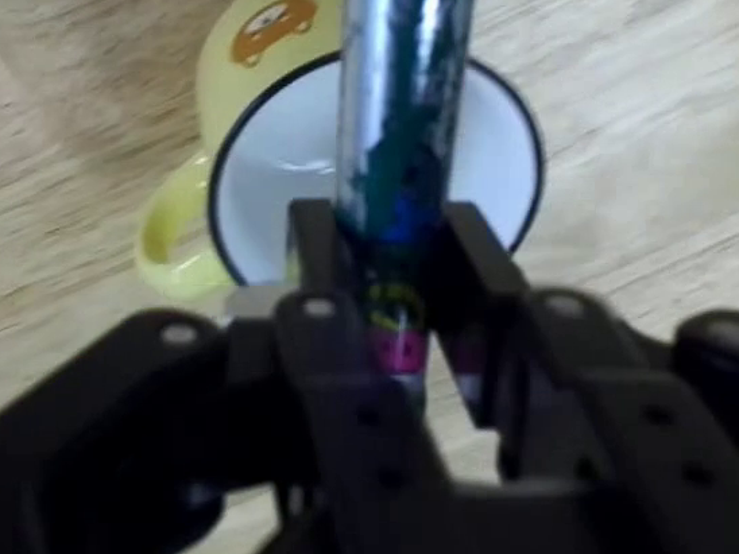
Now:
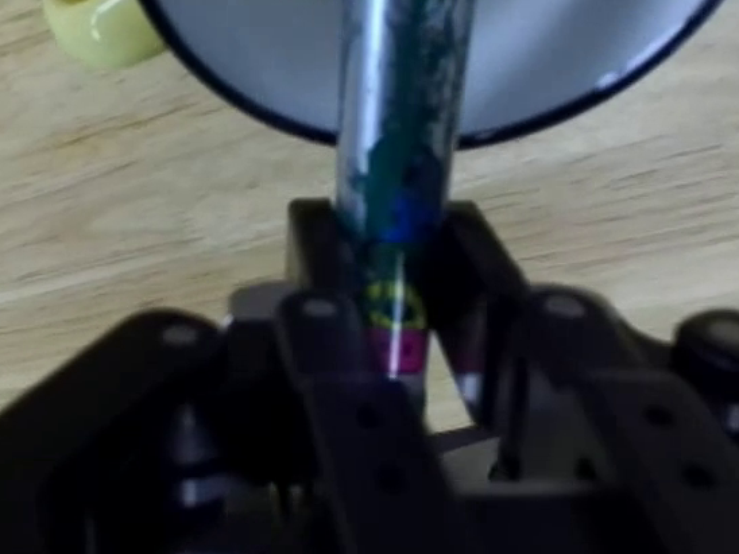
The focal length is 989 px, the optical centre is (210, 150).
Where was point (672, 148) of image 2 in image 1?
hidden
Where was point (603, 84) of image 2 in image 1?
hidden
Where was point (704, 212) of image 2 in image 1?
hidden
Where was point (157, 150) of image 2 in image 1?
hidden
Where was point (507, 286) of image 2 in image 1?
on the gripper
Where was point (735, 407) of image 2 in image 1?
on the gripper
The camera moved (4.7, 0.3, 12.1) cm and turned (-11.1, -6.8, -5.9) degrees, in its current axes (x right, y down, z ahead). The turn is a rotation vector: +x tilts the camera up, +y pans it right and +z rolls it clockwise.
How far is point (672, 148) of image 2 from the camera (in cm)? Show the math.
Match in image 1: hidden, so can't triangulate
Depth by eye ~ 28.4 cm
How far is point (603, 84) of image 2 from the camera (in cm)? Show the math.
Match in image 1: hidden, so can't triangulate
Depth by eye ~ 16.4 cm
